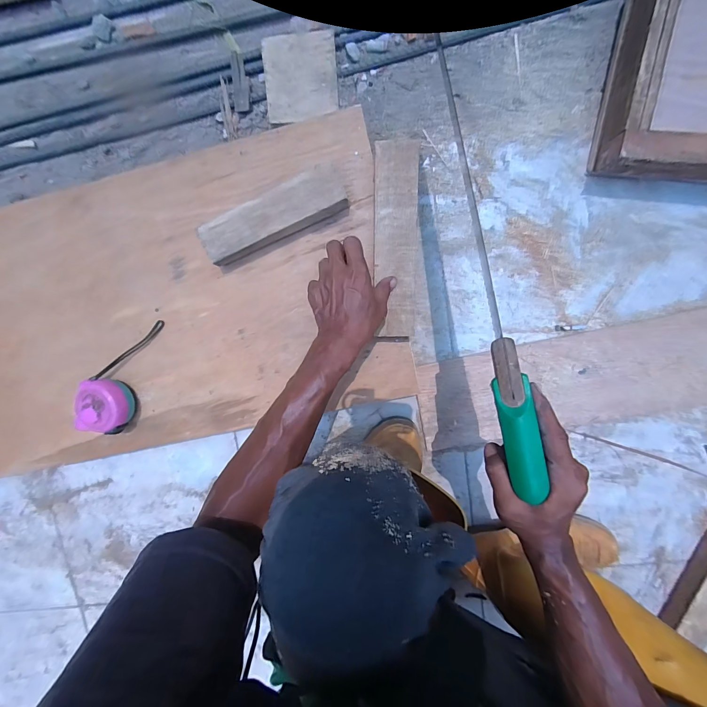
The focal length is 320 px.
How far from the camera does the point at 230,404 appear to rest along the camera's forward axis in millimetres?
513

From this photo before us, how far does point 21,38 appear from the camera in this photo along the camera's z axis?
524 millimetres

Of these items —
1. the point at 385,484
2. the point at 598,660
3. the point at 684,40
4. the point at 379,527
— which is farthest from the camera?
the point at 684,40

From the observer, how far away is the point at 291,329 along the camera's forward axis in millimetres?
478

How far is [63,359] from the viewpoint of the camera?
528 millimetres

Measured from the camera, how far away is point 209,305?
0.49 metres

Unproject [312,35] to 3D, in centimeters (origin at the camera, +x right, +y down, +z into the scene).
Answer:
(-5.8, -45.5, 46.6)

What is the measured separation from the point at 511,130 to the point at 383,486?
555 millimetres

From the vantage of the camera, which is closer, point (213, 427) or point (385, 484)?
point (385, 484)

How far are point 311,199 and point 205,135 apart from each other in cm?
24.8

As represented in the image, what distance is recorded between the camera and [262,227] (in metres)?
0.43

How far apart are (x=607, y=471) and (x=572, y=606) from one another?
1.202 ft

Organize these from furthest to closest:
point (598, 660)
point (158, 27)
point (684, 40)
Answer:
point (158, 27) → point (684, 40) → point (598, 660)

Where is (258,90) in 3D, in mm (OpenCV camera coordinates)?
(-145, -403, 497)

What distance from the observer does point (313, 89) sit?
1.561ft

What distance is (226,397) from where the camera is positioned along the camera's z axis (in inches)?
20.15

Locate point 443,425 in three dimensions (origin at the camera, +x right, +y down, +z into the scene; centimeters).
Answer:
(15.2, 12.3, 55.3)

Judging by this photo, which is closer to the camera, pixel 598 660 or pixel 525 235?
pixel 598 660

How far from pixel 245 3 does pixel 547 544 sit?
2.638 feet

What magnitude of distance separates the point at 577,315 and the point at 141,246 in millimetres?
680

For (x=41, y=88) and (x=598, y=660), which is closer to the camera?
(x=598, y=660)

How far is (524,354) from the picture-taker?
1.731ft

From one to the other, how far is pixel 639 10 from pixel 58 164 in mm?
881
